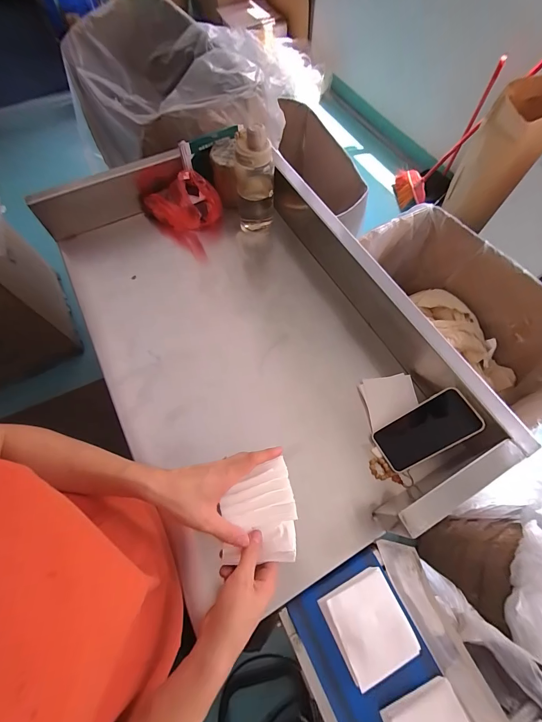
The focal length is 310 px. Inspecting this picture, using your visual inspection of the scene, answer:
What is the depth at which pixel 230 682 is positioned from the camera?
1.12 meters

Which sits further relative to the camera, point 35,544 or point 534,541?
point 534,541

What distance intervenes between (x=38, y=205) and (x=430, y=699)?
1029mm

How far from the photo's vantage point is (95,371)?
150.7cm

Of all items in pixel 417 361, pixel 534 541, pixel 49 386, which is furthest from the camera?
pixel 49 386

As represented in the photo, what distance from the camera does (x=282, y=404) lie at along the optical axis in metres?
0.57

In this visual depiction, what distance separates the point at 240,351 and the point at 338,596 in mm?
402

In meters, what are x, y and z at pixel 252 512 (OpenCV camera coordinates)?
(-0.024, 0.197, 0.411)

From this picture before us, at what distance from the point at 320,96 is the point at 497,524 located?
8.950ft

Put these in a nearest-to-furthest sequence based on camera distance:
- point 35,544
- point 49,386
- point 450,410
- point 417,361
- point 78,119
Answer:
point 35,544
point 417,361
point 450,410
point 49,386
point 78,119

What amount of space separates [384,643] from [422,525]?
0.528 feet

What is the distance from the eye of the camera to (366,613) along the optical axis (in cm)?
41.9

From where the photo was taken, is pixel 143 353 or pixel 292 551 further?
pixel 143 353

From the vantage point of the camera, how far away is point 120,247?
70.8 centimetres

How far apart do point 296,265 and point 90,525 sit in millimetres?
602

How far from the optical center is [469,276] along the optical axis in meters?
0.91

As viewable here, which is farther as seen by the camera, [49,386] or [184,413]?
[49,386]

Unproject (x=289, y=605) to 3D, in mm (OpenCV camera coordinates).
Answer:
(25, 342, 449)

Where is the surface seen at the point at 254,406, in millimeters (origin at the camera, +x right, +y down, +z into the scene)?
(-30, 80, 561)

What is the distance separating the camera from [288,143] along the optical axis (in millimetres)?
1366

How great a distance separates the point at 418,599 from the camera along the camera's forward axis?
40.4 centimetres

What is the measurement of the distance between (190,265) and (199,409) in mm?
349

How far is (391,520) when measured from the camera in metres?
0.49
